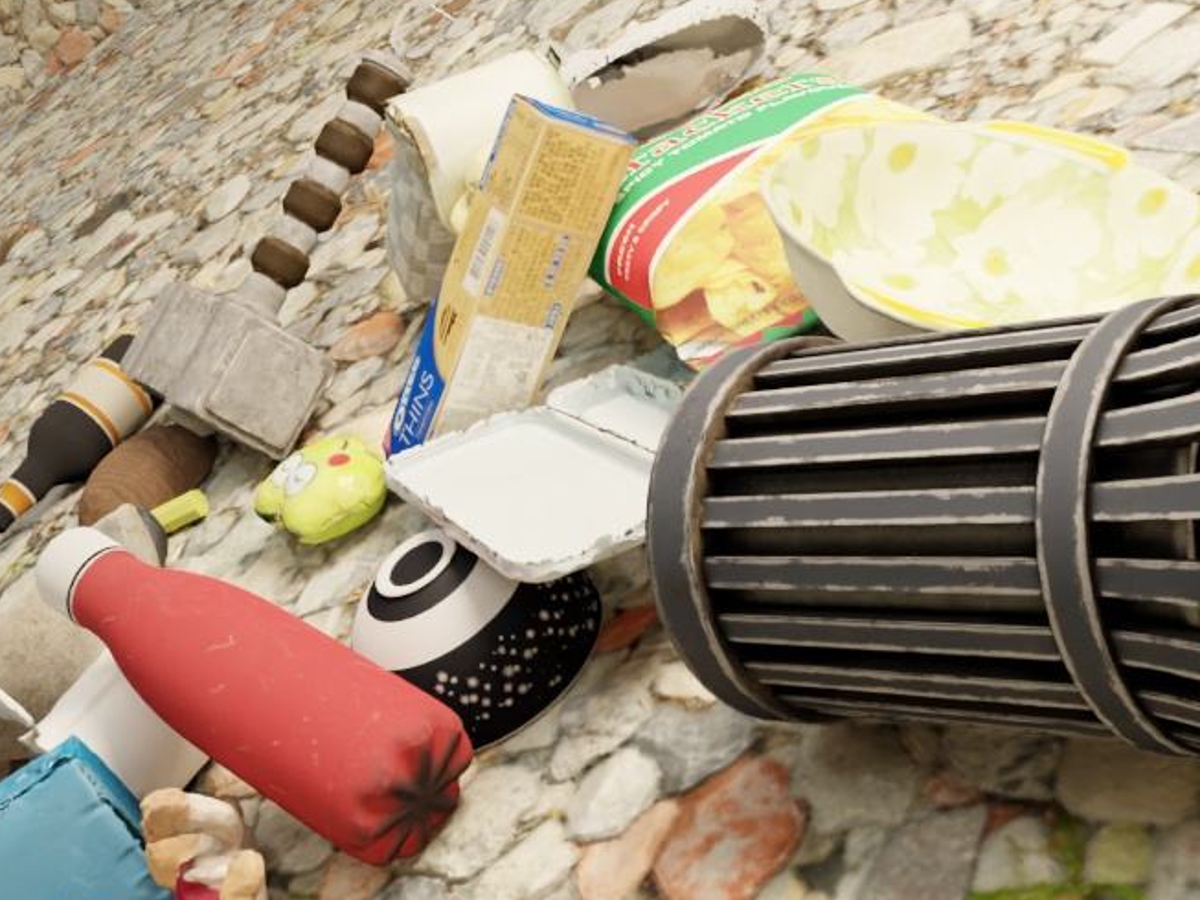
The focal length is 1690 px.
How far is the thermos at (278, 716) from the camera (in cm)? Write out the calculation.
Edges: (48, 546), (452, 815)
Real size parallel to the image plane ≈ 21.8 cm
Size in pixels = √((452 − 48)² + (815 − 546)²) = 485 px
Depth = focal length × real size ÷ size in pixels = 1690 × 21.8 ÷ 485 = 76.0 cm
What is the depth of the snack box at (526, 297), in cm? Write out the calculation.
Edges: (529, 98), (392, 455)
Real size parallel to the image plane ≈ 19.9 cm
Size in pixels = √((529 − 392)² + (455 − 98)²) = 382 px
Depth = focal length × real size ÷ size in pixels = 1690 × 19.9 ÷ 382 = 88.0 cm
